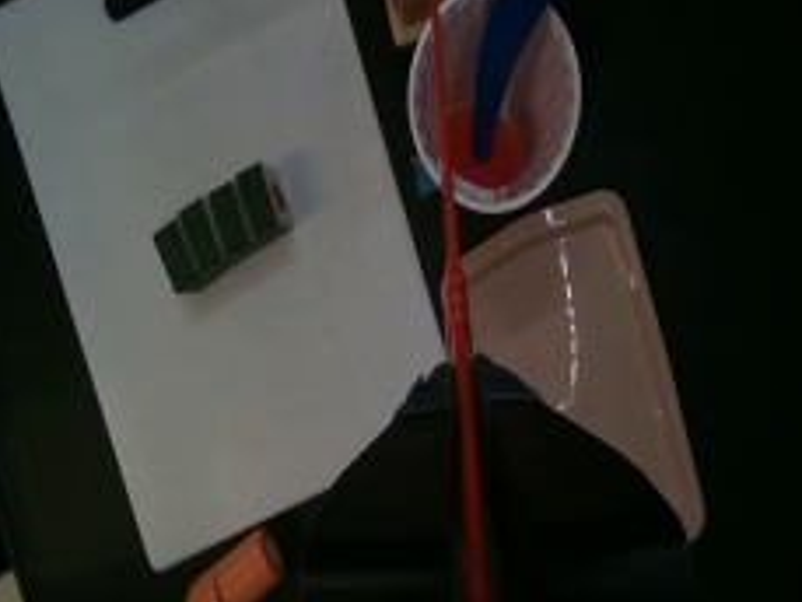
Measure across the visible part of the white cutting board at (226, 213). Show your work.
Actual size ≈ 28.4 cm
Opposite edges: (60, 265), (388, 164)
Size in the image = √((388 − 60)² + (265 − 164)²) = 343 px
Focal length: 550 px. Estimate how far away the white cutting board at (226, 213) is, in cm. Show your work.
Depth = focal length × actual size / size in the image = 550 × 28.4 / 343 = 45.5 cm
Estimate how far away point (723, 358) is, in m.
0.416
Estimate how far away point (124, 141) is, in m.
0.452
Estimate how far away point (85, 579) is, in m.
0.450
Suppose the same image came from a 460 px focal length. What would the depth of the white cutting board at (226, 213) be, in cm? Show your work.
Depth = focal length × actual size / size in the image = 460 × 28.4 / 343 = 38.1 cm
